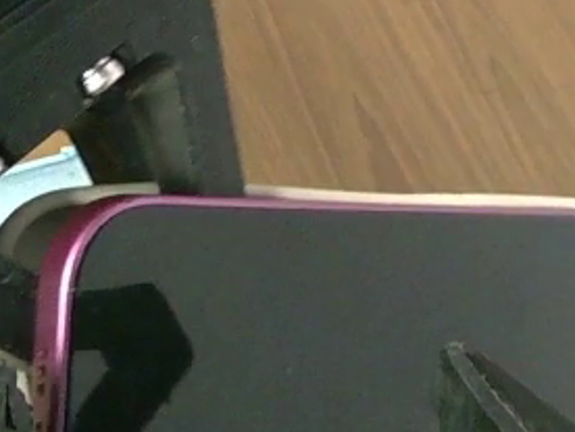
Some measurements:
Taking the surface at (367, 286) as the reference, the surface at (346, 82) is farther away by 28.2 centimeters.
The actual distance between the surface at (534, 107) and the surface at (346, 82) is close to 10.7 centimeters.
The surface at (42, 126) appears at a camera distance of 10.0 centimeters.
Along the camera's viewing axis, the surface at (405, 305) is 13.6 centimeters out.
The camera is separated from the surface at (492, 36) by 45.5 centimeters.
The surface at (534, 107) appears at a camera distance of 44.3 centimeters.
